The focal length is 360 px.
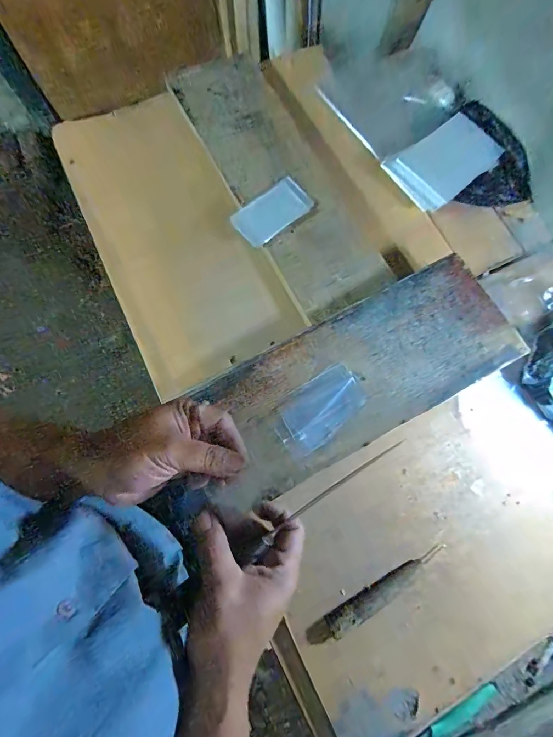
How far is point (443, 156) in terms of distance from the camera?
0.656 metres

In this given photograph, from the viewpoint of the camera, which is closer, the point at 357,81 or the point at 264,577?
the point at 264,577

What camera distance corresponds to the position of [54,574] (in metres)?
0.244

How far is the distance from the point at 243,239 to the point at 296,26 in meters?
0.926

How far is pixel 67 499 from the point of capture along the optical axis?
28.6 cm

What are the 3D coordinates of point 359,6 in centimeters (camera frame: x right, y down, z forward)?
(23.1, -101.1, 101.4)

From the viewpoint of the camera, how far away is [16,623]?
0.212 metres

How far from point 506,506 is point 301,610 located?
31.6 centimetres

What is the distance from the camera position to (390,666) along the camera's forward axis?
0.448 m

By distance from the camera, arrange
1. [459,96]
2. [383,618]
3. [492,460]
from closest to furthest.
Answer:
1. [383,618]
2. [492,460]
3. [459,96]

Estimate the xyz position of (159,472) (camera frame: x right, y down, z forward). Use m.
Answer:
(-0.090, 0.080, 0.279)

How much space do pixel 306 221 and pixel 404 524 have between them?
0.472 meters

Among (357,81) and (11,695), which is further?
(357,81)

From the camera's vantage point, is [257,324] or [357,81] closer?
[257,324]

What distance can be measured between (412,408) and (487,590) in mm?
248

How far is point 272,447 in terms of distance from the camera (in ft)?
1.546

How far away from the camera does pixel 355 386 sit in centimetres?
49.0

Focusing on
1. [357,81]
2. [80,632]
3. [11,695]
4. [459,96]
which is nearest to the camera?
[11,695]

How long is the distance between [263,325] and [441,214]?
36.0cm

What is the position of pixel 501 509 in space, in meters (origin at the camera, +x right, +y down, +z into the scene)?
(0.314, 0.197, 0.507)

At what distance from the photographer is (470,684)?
1.468ft

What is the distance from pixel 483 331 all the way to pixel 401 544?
0.313 meters

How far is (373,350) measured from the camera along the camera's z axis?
1.651 ft
